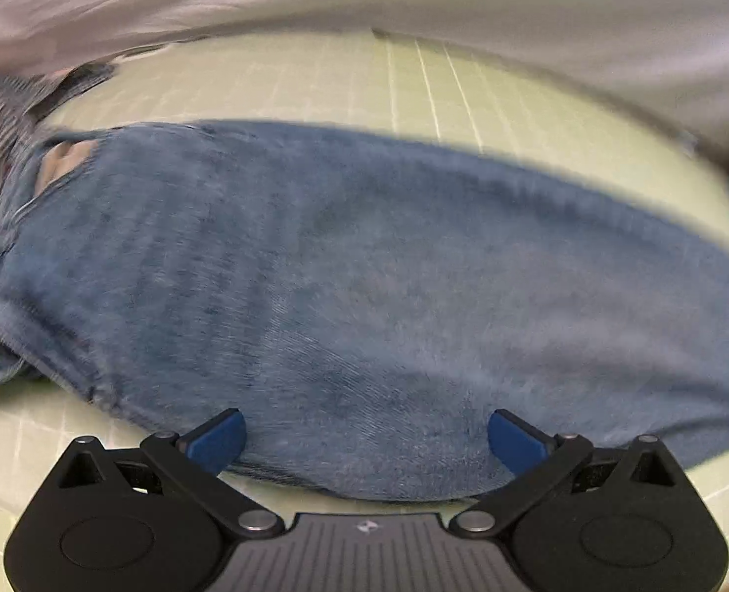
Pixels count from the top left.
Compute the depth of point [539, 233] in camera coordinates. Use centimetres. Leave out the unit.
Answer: 21.4
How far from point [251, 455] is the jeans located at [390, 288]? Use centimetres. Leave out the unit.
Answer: 10.0
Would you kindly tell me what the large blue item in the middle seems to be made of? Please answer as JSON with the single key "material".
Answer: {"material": "denim"}
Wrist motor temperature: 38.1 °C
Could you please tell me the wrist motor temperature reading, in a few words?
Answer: 38.1 °C
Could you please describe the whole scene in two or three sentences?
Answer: A pair of blue jeans is stretched across a pale green surface marked with light grid lines. A black gripper with two blue-padded fingers is at the bottom of the view, and a greyish, fabric-like backdrop runs along the top.
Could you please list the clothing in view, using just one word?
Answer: Jeans
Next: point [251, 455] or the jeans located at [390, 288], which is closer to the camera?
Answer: point [251, 455]
